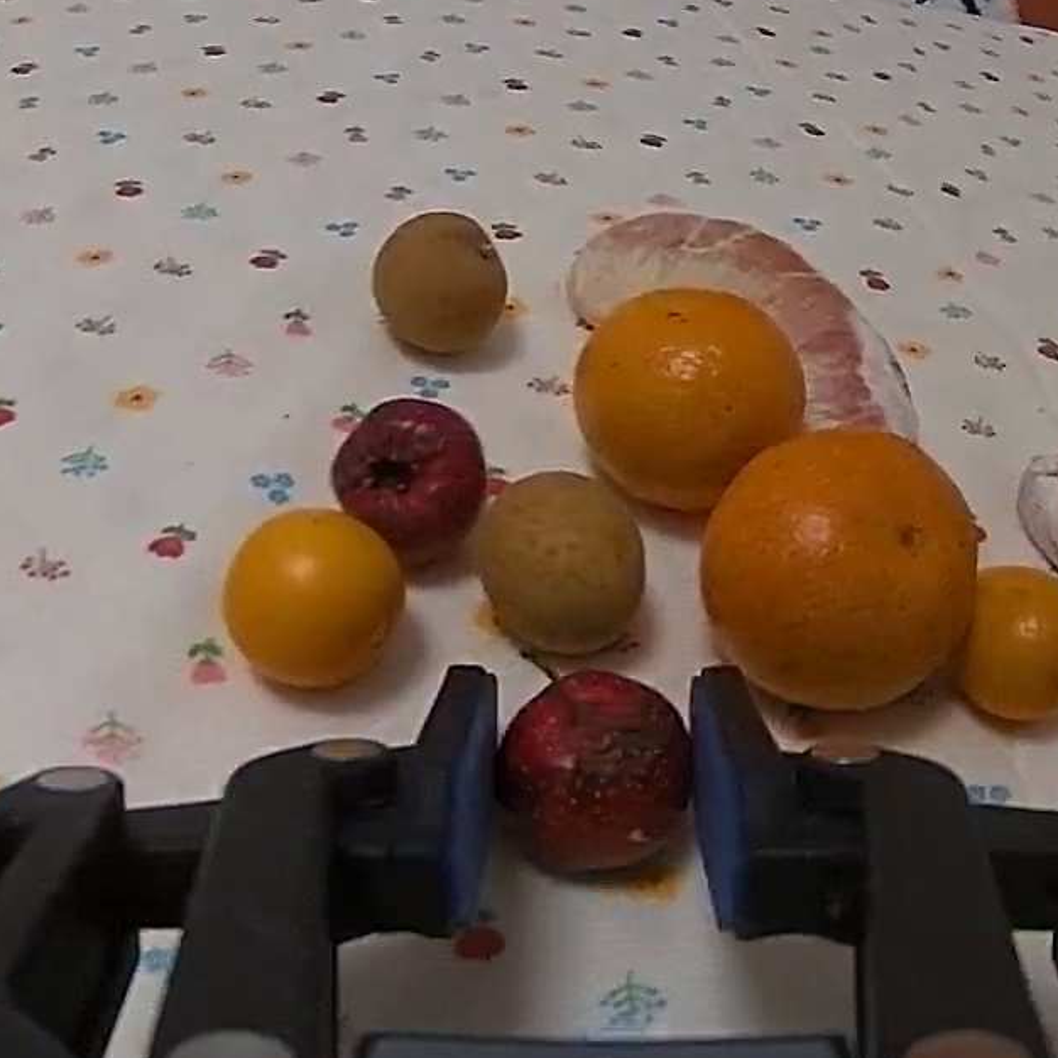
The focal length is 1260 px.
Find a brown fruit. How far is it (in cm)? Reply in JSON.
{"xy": [440, 281], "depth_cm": 23.2}
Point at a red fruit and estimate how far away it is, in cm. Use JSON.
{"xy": [599, 746], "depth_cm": 14.2}
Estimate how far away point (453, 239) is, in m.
0.23
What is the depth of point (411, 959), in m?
0.14
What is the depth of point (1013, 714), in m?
0.19
